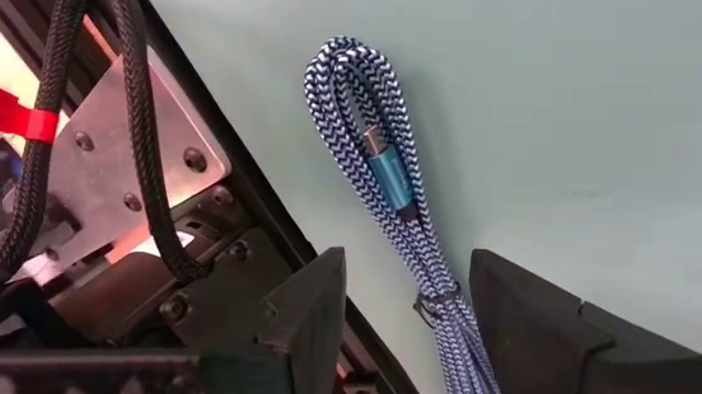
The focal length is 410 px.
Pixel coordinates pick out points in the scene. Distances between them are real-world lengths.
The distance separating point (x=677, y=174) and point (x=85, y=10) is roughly 0.20 metres.
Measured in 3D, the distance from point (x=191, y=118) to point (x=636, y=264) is 0.16 metres.
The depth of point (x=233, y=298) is 0.13 metres.
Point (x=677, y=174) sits 0.11 metres from the camera.
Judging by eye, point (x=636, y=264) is 0.13 metres from the camera.
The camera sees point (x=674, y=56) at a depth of 0.09 metres.
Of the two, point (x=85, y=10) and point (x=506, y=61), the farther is point (x=85, y=10).
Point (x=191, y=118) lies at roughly 0.15 metres from the camera.
